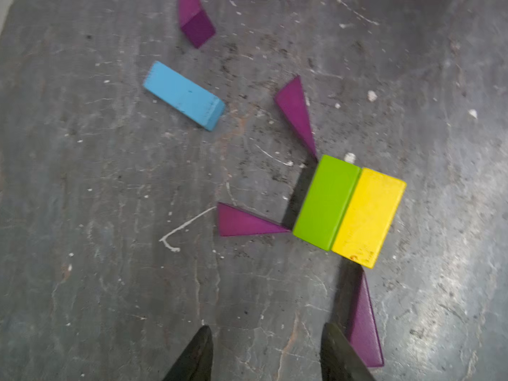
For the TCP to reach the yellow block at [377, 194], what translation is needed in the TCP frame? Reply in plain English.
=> Using the gripper's own axes, the move from the fingertips to the yellow block at [377, 194] is 7.5 cm right, 2.2 cm up and 8.4 cm forward.
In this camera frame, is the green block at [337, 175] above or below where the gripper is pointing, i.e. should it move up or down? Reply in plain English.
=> To point right at the green block at [337, 175], the image-frame shift for the gripper is up.
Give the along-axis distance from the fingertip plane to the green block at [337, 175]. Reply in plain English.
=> The approach-axis offset between the TCP and the green block at [337, 175] is 9.7 cm.
